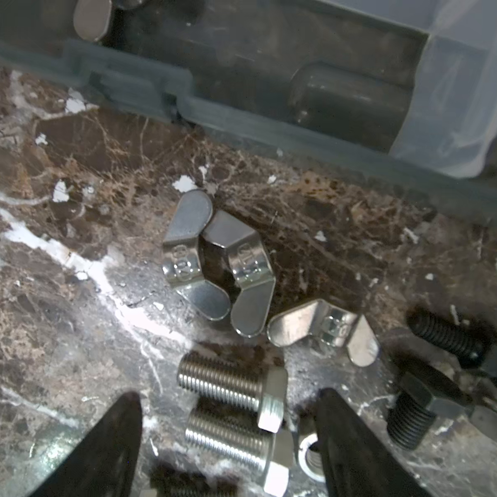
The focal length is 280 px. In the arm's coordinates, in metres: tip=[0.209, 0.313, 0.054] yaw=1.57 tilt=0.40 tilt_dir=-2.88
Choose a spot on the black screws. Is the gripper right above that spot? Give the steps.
Black screws: at (451, 336)
Going straight down, the gripper lands at: (239, 348)
Gap right in the image ≈ 0.090 m
Gap up in the image ≈ 0.015 m
Image right, in the arm's axes = (cos(yaw), sin(yaw)) = (cos(1.57), sin(1.57)) = (0.001, 1.000)
Image up, in the arm's axes = (-sin(yaw), cos(yaw)) = (-1.000, 0.001)
Move = gap right · image right + gap up · image up = 0.090 · (0.001, 1.000) + 0.015 · (-1.000, 0.001) = (-0.015, 0.090) m
Target = tip + move = (0.209, 0.313) + (-0.015, 0.090) = (0.194, 0.403) m
Distance to move = √((-0.015)² + 0.090²) = 0.091 m
Lined up (within 0.02 m)? 0.091 ≥ 0.02, so no
